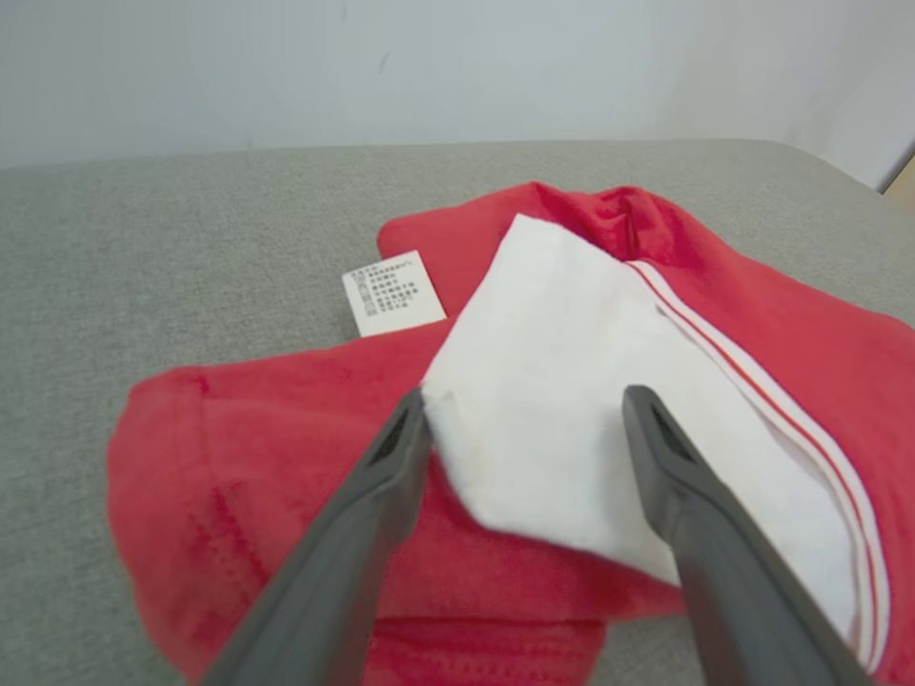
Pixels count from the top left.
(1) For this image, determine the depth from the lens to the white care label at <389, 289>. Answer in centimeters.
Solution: About 14.9 centimeters from the camera.
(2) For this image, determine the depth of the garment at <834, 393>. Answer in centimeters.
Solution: About 15.9 centimeters from the camera.
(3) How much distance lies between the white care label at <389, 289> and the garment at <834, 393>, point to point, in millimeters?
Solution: Approximately 154 millimeters.
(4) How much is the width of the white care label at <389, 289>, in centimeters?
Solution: Best guess: 2.6 centimeters.
